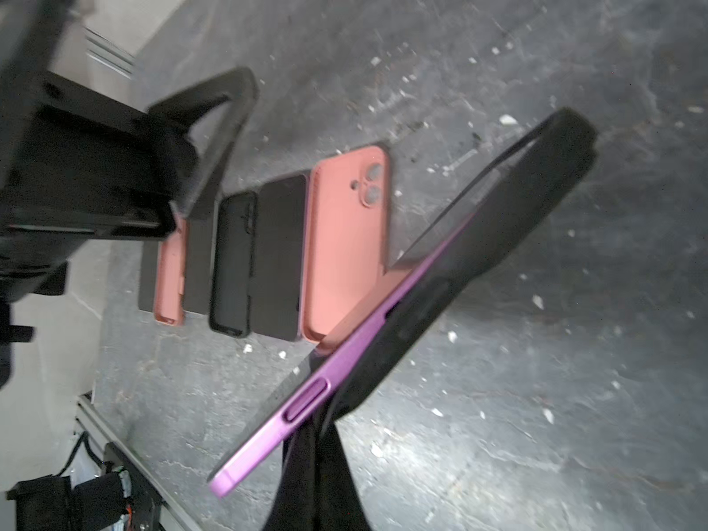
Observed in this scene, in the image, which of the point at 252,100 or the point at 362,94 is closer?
the point at 252,100

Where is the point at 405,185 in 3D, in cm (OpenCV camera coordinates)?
(3.7, -5.6, 23.1)

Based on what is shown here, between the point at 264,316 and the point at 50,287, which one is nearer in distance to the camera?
the point at 50,287

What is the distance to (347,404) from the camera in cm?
8.5

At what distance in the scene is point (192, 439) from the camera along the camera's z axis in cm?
34.3

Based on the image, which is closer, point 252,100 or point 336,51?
point 252,100

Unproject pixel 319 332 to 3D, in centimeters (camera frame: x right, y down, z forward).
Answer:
(-3.2, 5.5, 25.7)

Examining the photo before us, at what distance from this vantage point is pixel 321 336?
0.837 feet

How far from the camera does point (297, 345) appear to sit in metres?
0.272

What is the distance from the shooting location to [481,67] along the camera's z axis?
211mm

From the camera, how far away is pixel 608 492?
0.525 ft

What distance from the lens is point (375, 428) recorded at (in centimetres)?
22.3

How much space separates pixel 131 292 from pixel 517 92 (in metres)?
0.591

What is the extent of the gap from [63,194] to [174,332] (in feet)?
1.095

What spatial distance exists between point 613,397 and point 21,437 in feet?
2.971

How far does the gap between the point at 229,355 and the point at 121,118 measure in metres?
0.244

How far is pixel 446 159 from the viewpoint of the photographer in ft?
0.712
